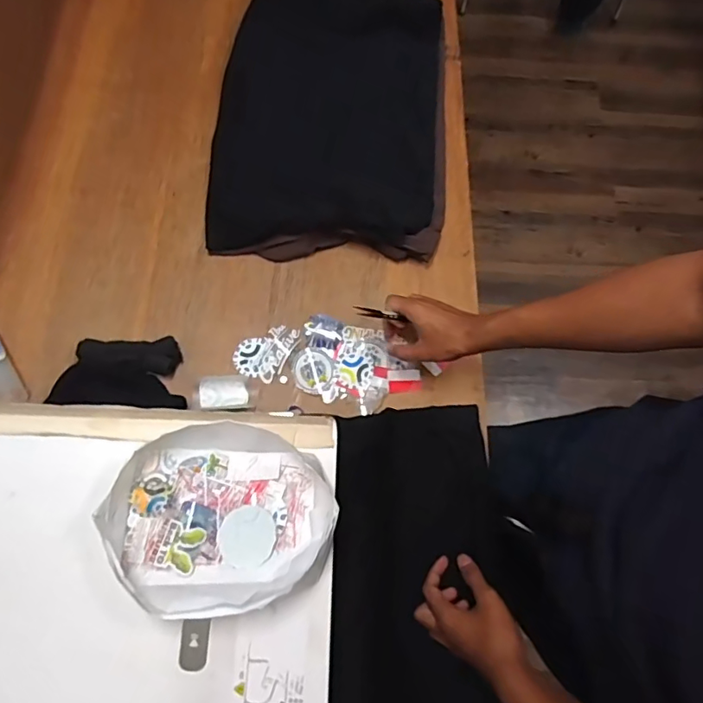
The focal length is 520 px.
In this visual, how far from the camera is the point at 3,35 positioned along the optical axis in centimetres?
90.7

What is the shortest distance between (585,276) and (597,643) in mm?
1432

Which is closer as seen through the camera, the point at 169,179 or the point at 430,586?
the point at 430,586

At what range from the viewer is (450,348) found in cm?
62.6

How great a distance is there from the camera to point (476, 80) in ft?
6.17

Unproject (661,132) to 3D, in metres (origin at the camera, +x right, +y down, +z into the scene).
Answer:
(1.129, -0.798, 1.870)

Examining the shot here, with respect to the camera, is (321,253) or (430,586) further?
(321,253)

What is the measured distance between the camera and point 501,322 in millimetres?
568

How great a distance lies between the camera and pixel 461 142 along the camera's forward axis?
2.792 feet

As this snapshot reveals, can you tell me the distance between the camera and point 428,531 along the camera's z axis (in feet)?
2.24

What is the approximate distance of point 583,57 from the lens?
6.264 ft

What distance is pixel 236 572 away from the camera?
1.599 ft

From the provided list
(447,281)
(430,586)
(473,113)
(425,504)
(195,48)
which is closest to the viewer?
(430,586)

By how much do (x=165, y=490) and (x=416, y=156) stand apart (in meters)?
0.61

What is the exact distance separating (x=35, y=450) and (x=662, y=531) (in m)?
0.55

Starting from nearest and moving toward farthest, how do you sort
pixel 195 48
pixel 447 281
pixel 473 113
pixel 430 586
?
pixel 430 586 < pixel 447 281 < pixel 195 48 < pixel 473 113

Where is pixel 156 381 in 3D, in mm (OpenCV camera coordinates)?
(-259, 40, 703)

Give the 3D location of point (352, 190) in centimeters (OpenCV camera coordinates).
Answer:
(0.2, -23.2, 74.8)

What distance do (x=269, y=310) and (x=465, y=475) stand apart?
351mm

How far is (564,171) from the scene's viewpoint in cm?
178.7

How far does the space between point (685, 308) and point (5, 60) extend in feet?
3.60

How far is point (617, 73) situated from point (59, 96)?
192.1 centimetres
